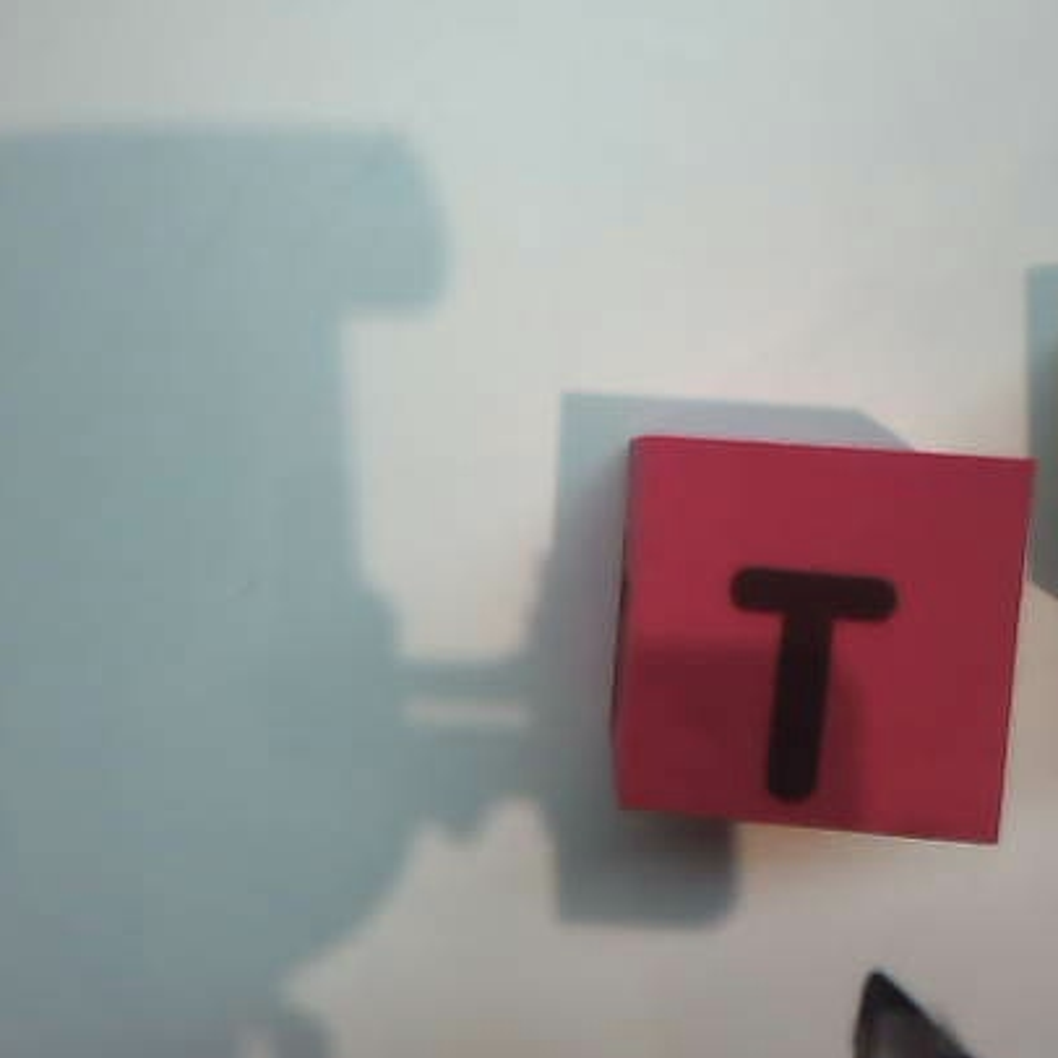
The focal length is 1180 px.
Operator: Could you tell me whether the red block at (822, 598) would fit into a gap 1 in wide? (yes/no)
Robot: No.
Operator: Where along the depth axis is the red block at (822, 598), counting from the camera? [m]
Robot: 0.152 m.
